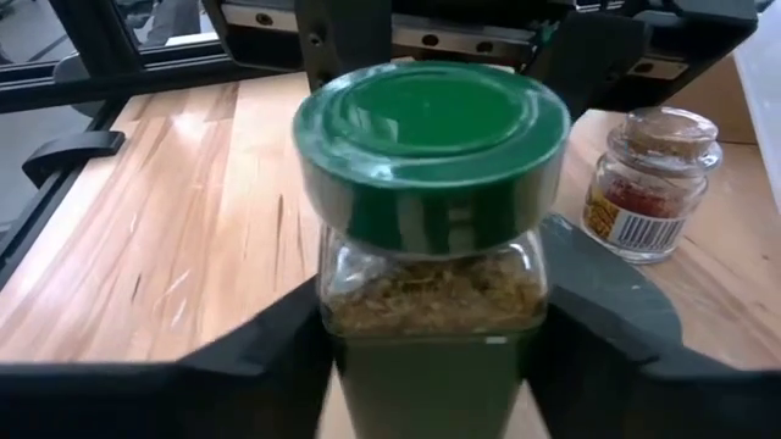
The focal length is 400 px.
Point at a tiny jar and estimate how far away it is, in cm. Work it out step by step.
Pixel: (657, 162)
Edge pixels: (613, 252), (683, 110)
Span in the image = √((683 - 613)² + (252 - 110)²) = 158 px
Actual span ≈ 6.5 cm
Depth = focal length × actual span / span in the image = 400 × 6.5 / 158 = 16.5 cm
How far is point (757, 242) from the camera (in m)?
0.182
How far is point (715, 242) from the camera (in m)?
0.183
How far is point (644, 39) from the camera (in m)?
0.118
